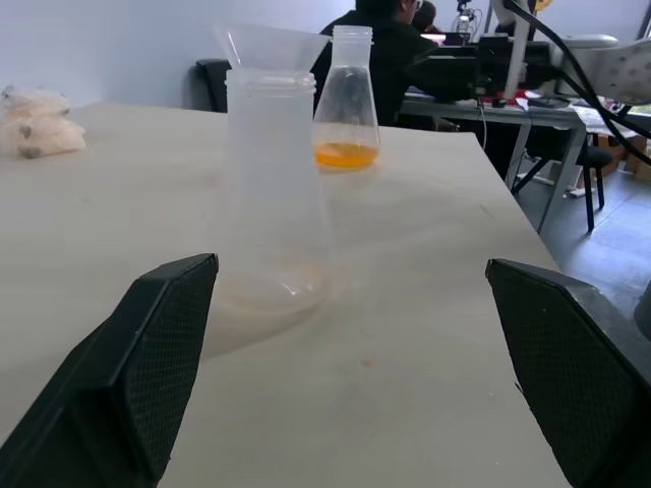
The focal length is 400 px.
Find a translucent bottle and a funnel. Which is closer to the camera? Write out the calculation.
Translucent bottle: pixel (340, 151), depth ≈ 50.0 cm
Funnel: pixel (251, 46), depth ≈ 17.2 cm
Comparison: 17.2 < 50.0
Closer: funnel
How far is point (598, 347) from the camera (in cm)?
6.3
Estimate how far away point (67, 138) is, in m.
0.528
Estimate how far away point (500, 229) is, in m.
0.386
